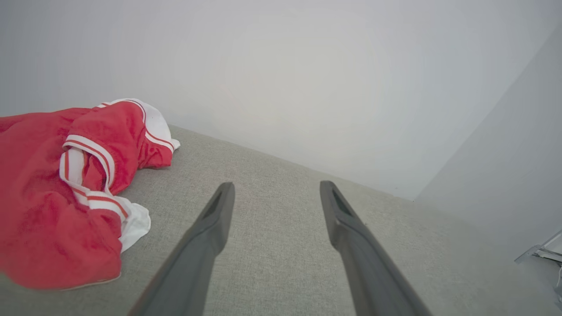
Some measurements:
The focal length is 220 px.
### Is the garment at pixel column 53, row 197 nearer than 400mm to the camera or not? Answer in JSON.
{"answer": true}

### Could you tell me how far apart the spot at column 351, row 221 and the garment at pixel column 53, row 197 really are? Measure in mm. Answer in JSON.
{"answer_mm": 245}

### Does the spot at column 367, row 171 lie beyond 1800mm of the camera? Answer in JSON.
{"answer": false}

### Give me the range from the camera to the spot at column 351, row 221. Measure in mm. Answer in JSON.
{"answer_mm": 78}

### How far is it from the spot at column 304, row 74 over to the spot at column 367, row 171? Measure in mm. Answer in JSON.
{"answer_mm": 379}

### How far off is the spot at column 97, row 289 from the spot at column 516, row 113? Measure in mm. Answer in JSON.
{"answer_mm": 1049}

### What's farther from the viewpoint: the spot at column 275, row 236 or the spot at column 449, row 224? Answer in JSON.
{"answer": "spot at column 449, row 224"}

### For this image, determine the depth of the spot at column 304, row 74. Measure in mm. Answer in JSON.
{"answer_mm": 555}

